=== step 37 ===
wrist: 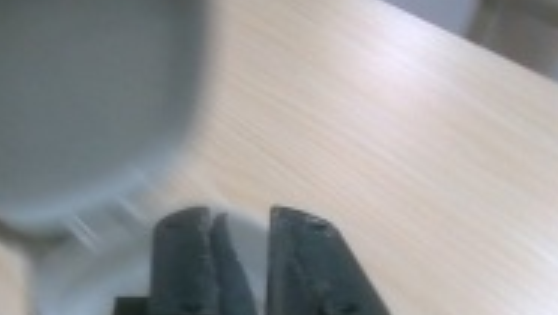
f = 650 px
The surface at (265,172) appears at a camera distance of forty centimetres.
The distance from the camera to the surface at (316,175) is forty-one centimetres.
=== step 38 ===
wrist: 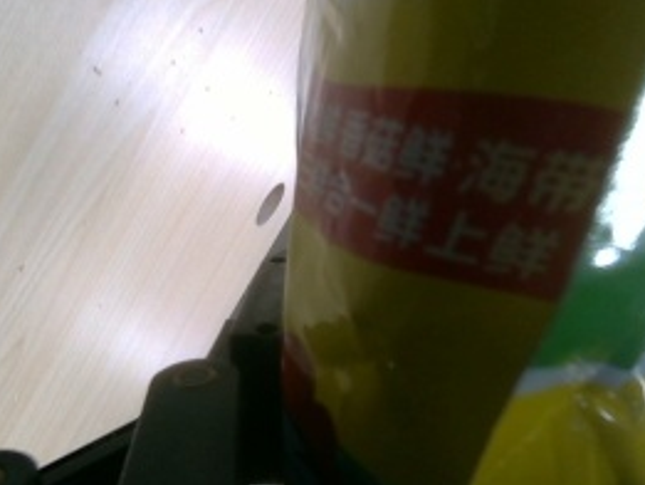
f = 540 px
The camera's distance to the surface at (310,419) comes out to seven centimetres.
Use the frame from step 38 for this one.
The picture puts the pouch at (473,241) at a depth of five centimetres.
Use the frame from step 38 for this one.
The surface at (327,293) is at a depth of six centimetres.
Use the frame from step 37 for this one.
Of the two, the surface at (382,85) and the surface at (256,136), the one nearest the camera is the surface at (256,136).
